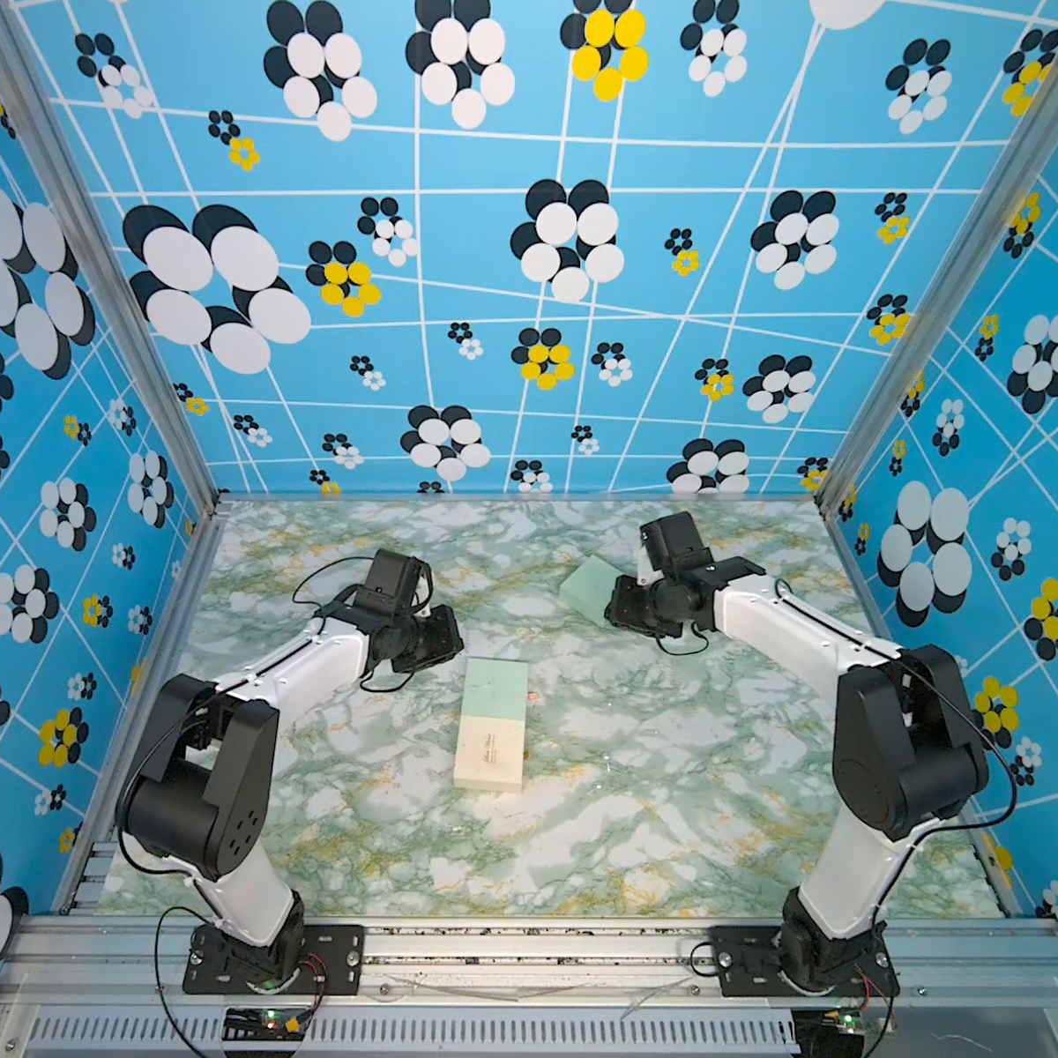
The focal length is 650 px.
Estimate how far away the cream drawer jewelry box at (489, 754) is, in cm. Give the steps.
Actual size ≈ 9.5 cm
Edges: (485, 791), (493, 718)
Size in the image = √((493 - 485)² + (791 - 718)²) = 73 px
Distance = focal length · actual size / size in the image = 650 · 9.5 / 73 = 84.6 cm
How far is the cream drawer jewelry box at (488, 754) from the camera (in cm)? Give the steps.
Actual size ≈ 10.0 cm
Edges: (452, 750), (525, 758)
Size in the image = √((525 - 452)² + (758 - 750)²) = 73 px
Distance = focal length · actual size / size in the image = 650 · 10.0 / 73 = 89.0 cm
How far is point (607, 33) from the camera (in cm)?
73.6
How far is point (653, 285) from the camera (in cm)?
95.8
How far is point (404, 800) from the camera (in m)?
0.88
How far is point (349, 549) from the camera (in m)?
1.15
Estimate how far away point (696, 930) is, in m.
0.79
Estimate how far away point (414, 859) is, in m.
0.83
